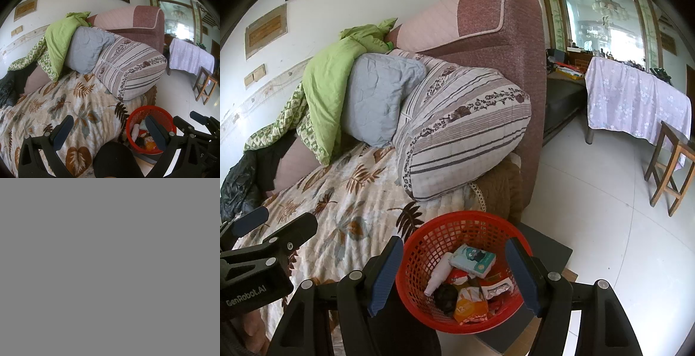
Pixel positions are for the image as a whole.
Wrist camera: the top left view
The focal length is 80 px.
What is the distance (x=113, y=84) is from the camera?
0.372 metres

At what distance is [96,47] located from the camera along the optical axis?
0.514 meters

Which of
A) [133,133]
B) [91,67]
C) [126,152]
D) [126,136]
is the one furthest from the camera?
[91,67]

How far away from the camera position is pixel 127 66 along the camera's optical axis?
36.0 cm

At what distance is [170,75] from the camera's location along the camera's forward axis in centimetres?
138.4

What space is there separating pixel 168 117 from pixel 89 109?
13.45 inches

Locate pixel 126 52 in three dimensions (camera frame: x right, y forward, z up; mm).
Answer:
(94, 429, 218)

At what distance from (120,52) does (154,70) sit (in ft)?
0.787

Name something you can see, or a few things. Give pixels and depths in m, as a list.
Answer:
- grey cushion [86, 50]: 0.538 m
- green quilt [60, 41]: 0.456 m
- striped pillow [130, 71]: 0.328 m
- basket [148, 107]: 0.333 m
- leaf-print blanket [77, 109]: 0.358 m

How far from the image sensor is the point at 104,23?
53.9 centimetres

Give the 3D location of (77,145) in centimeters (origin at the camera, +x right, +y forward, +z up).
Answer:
(-11.0, 23.2, -18.8)

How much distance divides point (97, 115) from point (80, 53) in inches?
18.50

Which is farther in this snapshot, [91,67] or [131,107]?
[91,67]

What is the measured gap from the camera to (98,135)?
27.6 cm

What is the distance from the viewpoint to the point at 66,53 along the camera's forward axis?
56.3cm

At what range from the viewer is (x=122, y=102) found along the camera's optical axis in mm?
372

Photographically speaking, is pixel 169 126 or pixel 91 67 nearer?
pixel 169 126

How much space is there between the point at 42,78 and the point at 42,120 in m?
0.456
